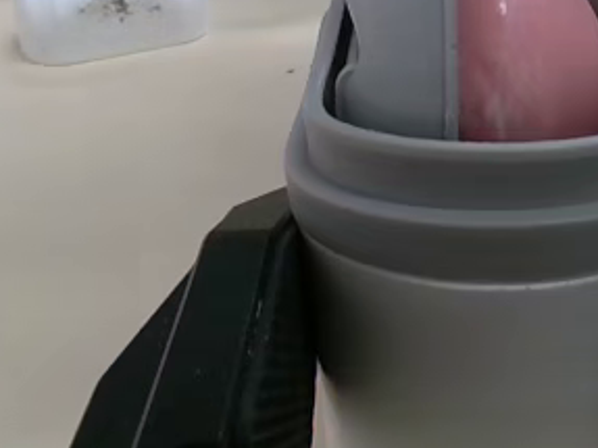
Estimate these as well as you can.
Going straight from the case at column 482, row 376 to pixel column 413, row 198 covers 1.9 cm.
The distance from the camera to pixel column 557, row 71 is 7.7 cm.
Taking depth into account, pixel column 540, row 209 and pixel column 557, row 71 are 1.7 cm apart.
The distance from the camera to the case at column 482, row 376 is 7.7 cm.
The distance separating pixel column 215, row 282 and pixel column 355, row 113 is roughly 2.1 cm.
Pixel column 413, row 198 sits 7.1 cm from the camera.
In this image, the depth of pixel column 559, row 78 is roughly 7.7 cm.
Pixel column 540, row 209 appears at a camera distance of 6.8 cm.
